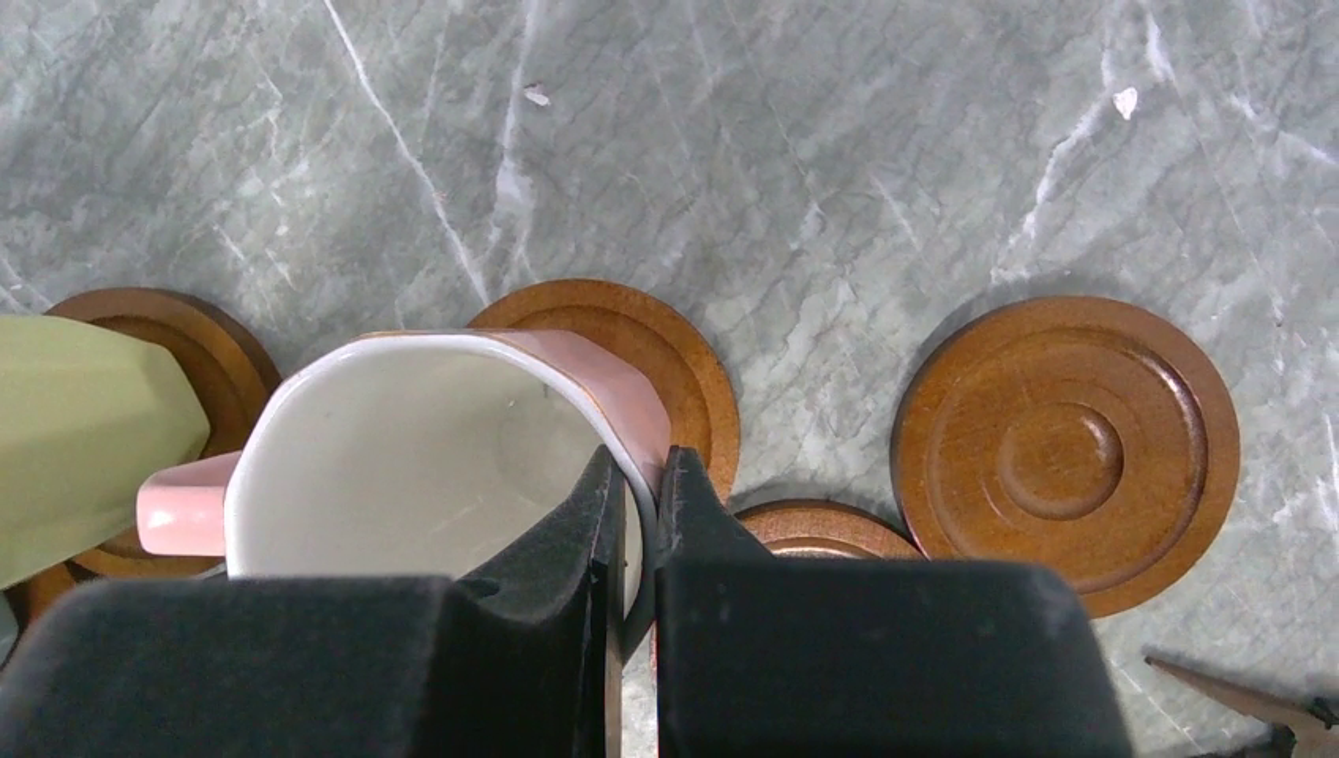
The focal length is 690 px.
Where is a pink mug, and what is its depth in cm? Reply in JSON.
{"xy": [425, 441], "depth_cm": 18.0}
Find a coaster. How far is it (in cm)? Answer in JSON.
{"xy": [1066, 454], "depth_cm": 22.9}
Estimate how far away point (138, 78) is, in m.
0.244
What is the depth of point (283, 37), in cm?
23.9
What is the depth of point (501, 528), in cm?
20.7
